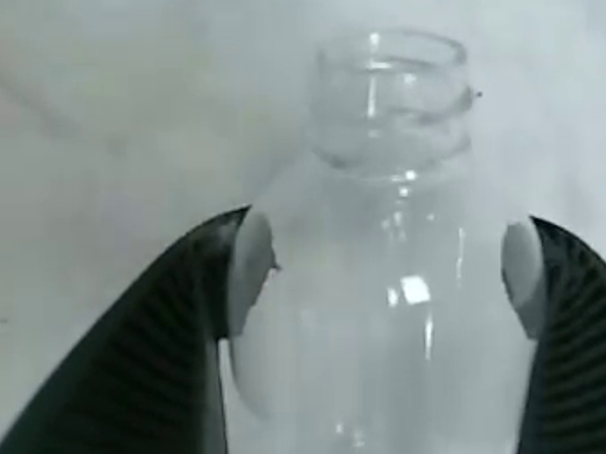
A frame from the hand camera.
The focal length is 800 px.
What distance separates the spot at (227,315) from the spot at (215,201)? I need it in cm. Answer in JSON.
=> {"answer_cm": 3.1}
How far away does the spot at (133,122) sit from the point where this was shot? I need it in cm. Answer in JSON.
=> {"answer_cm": 14.1}
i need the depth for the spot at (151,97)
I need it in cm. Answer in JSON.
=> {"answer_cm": 13.9}
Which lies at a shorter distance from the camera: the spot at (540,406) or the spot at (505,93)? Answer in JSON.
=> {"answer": "spot at (540,406)"}
